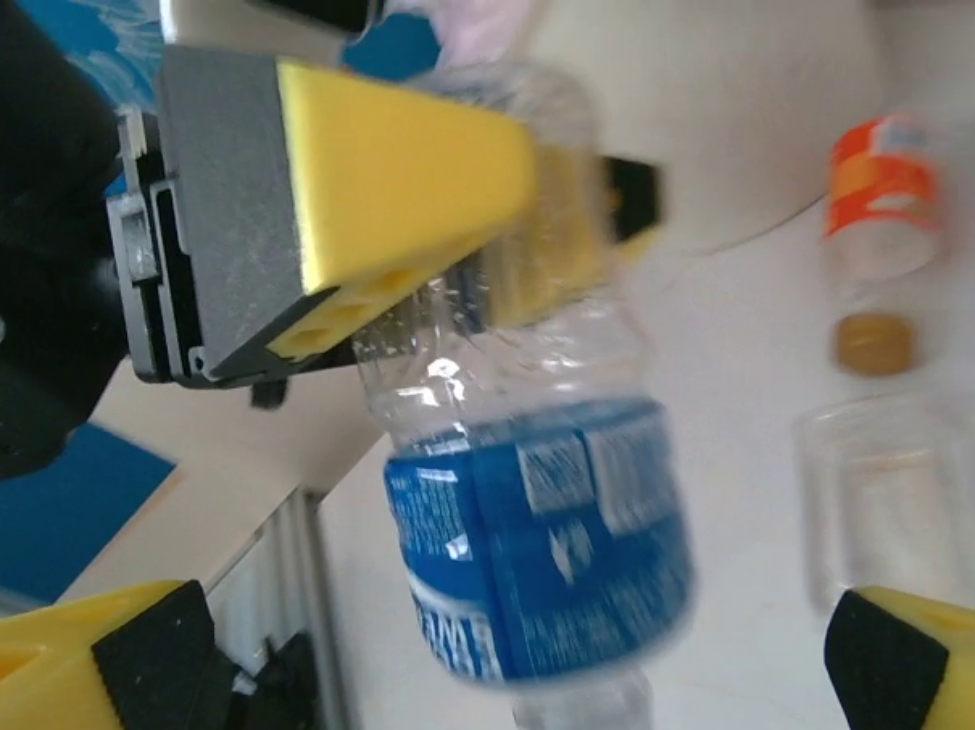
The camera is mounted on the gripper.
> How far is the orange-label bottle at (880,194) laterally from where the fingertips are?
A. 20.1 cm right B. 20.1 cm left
A
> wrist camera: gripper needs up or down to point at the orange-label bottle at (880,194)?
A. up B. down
A
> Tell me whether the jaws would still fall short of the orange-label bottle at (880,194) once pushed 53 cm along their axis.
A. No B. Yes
A
